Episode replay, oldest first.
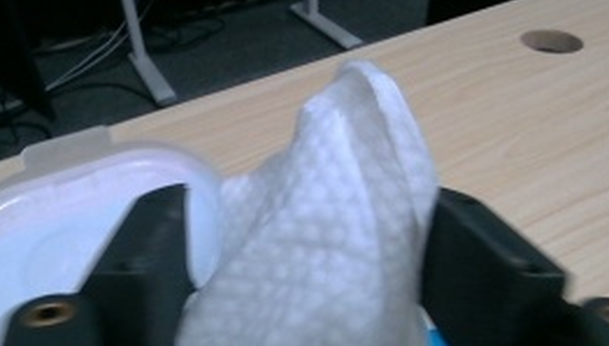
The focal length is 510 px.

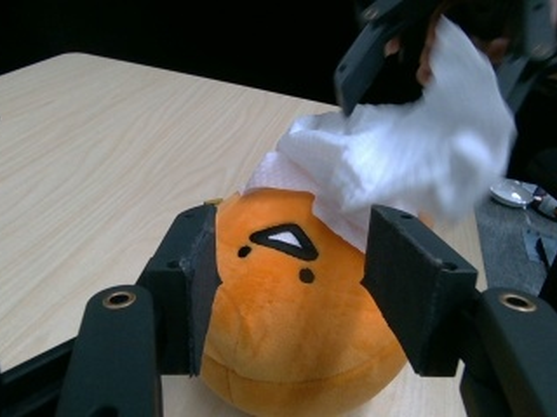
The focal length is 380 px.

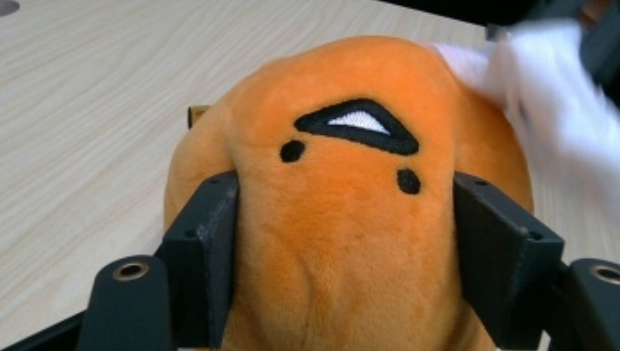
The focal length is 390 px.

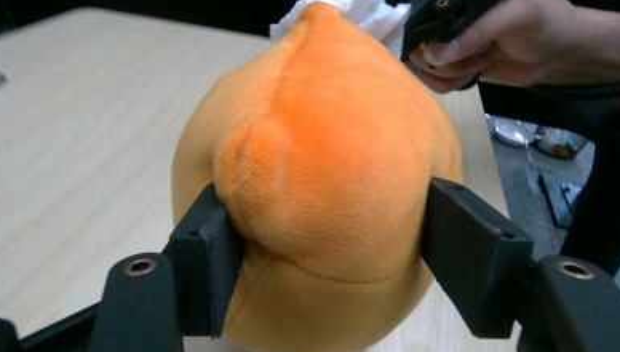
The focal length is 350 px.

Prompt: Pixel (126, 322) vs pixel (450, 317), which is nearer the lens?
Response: Pixel (126, 322).

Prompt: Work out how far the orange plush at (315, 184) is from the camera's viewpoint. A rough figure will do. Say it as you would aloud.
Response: Seven centimetres.

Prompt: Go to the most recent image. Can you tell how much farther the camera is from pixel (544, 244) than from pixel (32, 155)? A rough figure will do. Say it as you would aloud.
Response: Ninety-one centimetres.

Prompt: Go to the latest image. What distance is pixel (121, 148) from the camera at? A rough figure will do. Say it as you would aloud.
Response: Twenty-nine centimetres.

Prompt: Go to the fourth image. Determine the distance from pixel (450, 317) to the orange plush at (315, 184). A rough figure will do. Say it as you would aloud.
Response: Seventeen centimetres.

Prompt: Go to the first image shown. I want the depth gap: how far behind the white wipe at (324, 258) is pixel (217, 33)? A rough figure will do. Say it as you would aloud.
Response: Two hundred six centimetres.

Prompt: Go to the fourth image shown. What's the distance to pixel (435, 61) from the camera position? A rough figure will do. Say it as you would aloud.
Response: Twenty centimetres.

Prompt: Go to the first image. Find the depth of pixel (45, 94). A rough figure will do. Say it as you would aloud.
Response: One hundred thirty-eight centimetres.

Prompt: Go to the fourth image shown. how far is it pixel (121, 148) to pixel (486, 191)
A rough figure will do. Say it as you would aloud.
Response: Thirty-one centimetres.

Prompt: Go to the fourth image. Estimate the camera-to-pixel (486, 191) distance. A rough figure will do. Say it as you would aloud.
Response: Twenty-nine centimetres.

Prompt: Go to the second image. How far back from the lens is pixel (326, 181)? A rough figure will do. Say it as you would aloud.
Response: Seventeen centimetres.

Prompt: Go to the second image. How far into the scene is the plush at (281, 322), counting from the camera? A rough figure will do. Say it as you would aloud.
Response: Fifteen centimetres.

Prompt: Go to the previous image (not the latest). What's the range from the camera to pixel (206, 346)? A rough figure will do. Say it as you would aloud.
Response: Seven centimetres.

